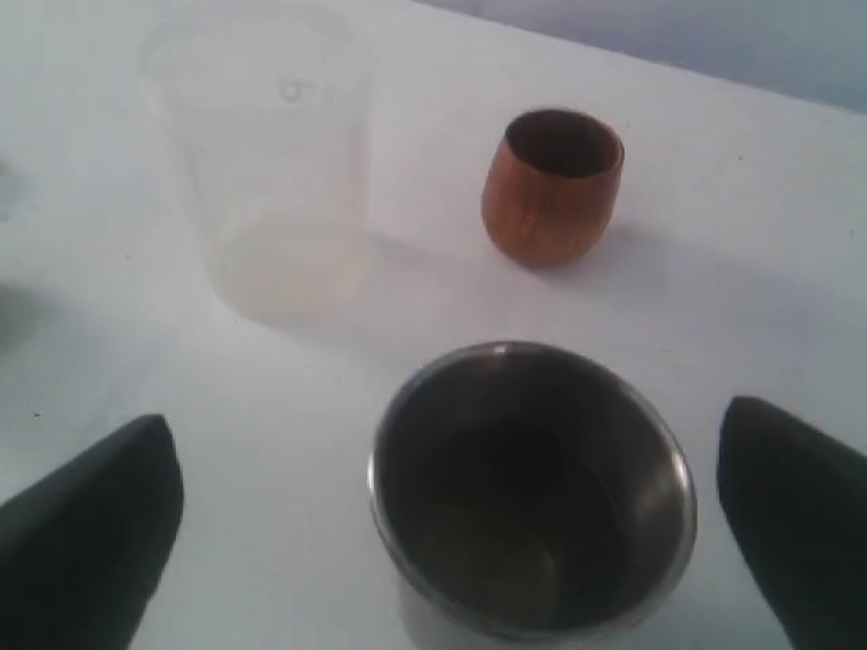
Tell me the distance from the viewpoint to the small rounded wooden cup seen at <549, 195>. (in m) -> 0.367 m
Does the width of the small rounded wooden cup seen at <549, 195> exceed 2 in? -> yes
